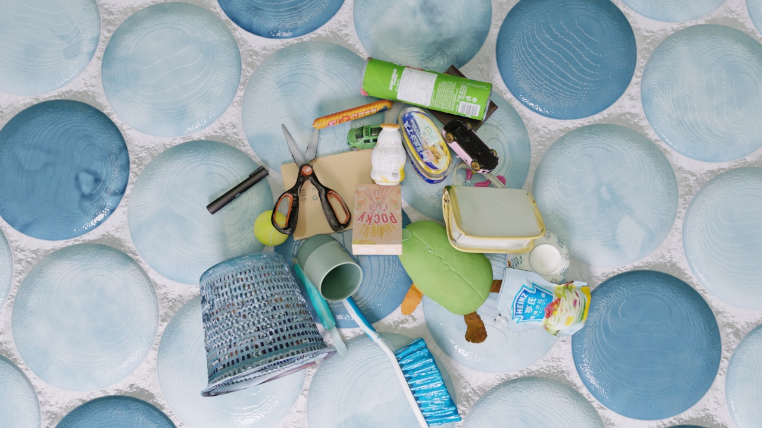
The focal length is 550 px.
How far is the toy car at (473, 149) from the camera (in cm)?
99.7
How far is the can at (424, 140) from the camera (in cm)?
101.4
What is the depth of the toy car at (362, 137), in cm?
102.0
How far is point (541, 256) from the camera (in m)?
0.958
